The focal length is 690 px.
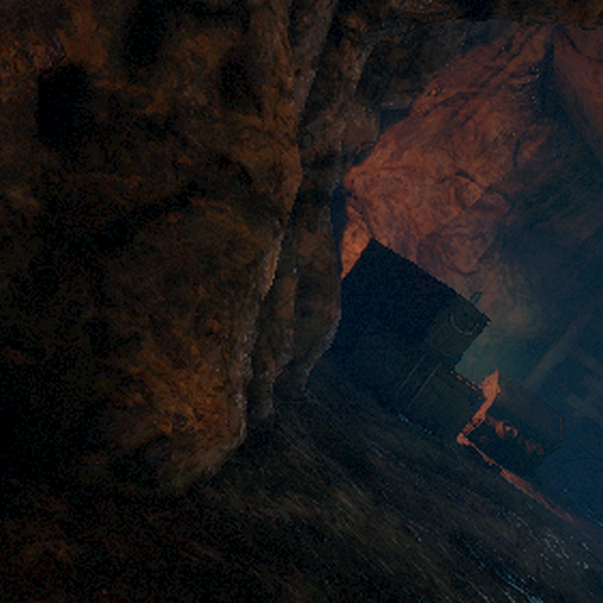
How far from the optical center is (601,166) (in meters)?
12.9

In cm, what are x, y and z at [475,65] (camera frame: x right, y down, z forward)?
(246, -320, 1041)

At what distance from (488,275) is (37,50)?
12.6m

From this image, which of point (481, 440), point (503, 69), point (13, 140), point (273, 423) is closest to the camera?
point (13, 140)

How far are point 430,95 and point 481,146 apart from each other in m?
1.91

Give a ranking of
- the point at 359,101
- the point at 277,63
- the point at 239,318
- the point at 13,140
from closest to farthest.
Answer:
1. the point at 13,140
2. the point at 239,318
3. the point at 277,63
4. the point at 359,101

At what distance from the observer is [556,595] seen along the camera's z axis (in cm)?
545

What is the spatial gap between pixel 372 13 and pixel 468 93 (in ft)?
22.0

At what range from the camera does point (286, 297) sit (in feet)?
15.6

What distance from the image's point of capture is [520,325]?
14659mm

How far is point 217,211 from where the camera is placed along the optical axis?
3100mm

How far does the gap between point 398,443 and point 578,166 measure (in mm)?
8105

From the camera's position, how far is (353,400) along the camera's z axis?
7.65 meters

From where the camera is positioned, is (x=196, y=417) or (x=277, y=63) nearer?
(x=196, y=417)

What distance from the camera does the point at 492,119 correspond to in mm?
11888

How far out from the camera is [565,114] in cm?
1201

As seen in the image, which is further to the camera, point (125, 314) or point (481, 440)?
point (481, 440)

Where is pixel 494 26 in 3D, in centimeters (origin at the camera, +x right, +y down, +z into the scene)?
(244, -334, 938)

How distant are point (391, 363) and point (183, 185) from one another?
6.93 m

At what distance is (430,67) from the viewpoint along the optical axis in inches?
264

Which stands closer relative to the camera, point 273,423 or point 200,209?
point 200,209

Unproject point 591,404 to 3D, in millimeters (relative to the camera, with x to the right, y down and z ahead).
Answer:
(5882, 2168, 13724)

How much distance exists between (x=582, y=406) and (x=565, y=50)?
23.1ft
